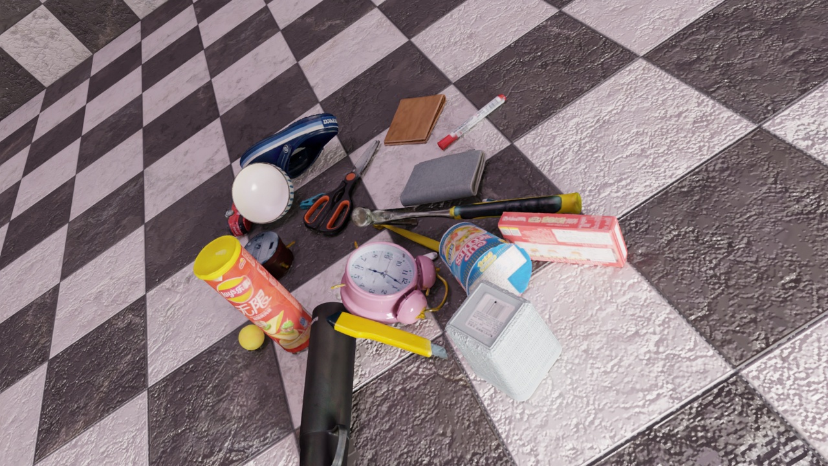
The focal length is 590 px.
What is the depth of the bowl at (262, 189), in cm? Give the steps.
Opposite edges: (231, 193), (294, 193)
True size across the view ≈ 12.1 cm
Size in pixels = 294 - 231 = 63 px
Distance from the camera = focal length · true size / size in pixels = 590 · 12.1 / 63 = 113.3 cm
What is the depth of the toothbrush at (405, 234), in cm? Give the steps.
Opposite edges: (375, 225), (438, 249)
True size across the view ≈ 10.9 cm
Size in pixels = √((438 - 375)² + (249 - 225)²) = 67 px
Distance from the camera = focal length · true size / size in pixels = 590 · 10.9 / 67 = 96.0 cm
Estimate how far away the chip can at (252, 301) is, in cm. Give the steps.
Opposite edges: (202, 249), (309, 338)
True size across the view ≈ 20.2 cm
Size in pixels = √((309 - 202)² + (338 - 249)²) = 139 px
Distance from the camera = focal length · true size / size in pixels = 590 · 20.2 / 139 = 85.7 cm
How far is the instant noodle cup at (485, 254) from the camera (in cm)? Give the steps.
Opposite edges: (440, 258), (530, 258)
True size across the view ≈ 12.2 cm
Size in pixels = 530 - 440 = 90 px
Distance from the camera = focal length · true size / size in pixels = 590 · 12.2 / 90 = 80.0 cm
